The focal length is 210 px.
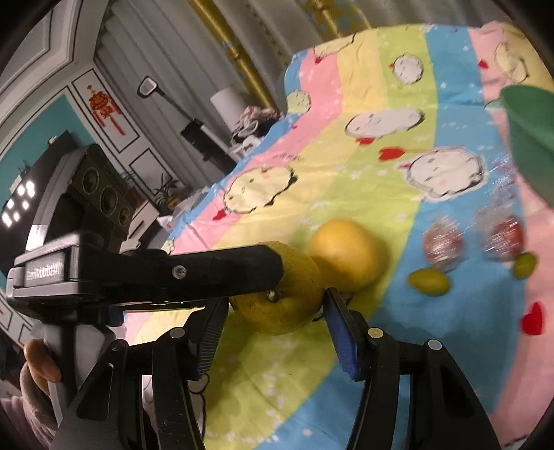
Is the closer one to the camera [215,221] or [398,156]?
[398,156]

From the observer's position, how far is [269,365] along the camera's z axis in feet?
0.457

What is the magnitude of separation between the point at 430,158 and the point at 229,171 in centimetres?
135.5

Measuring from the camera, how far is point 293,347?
14.3 centimetres

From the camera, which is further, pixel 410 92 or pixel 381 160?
pixel 410 92

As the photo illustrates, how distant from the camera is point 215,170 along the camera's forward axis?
1.723 metres

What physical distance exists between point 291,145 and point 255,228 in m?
0.247

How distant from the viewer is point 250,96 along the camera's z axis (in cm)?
105.8

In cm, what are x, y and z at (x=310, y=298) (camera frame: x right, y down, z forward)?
(1.8, 3.1, 10.4)

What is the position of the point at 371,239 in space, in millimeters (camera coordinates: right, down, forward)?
(67, 2, 138)

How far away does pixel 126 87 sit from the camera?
1383 millimetres

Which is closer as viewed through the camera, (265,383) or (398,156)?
(265,383)

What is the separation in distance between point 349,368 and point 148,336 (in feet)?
0.899

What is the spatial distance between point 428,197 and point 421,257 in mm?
74

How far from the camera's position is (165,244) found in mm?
406

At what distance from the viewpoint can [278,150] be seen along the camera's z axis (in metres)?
0.449

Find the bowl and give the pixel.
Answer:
[530,132]

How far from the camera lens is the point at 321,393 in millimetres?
107
